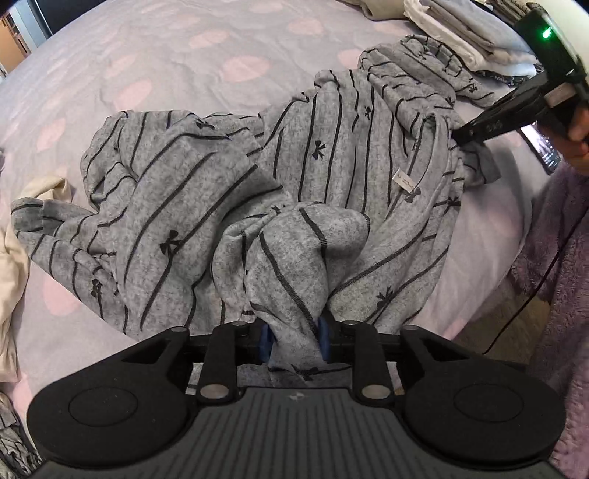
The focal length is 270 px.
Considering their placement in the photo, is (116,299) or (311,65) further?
(311,65)

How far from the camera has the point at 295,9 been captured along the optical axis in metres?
0.493

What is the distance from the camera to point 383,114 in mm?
262

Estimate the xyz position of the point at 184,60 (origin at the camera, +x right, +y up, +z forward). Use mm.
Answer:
(-202, 329, 378)

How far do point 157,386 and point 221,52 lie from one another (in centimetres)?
51.3

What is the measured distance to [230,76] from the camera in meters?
0.354

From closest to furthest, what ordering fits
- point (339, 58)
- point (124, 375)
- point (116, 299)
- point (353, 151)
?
1. point (124, 375)
2. point (116, 299)
3. point (353, 151)
4. point (339, 58)

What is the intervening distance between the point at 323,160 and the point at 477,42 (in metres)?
0.429

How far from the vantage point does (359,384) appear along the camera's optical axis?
68mm

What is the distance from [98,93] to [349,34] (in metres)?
0.515

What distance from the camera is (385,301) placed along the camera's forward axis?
0.629 feet

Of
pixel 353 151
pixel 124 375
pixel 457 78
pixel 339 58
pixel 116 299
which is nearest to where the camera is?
pixel 124 375

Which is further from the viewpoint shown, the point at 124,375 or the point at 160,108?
the point at 160,108

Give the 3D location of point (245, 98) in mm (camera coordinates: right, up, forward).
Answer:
(-70, 199, 331)

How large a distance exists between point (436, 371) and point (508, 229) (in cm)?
29.4

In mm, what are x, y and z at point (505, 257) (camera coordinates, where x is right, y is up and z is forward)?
(242, -15, 249)

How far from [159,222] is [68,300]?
6.72 inches

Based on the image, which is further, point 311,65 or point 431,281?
point 311,65

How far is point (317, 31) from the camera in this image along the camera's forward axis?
1.425 ft

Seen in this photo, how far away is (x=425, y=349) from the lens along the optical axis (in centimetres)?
8.1

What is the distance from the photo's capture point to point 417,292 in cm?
20.6

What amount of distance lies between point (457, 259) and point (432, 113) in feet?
0.511

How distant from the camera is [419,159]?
239 mm
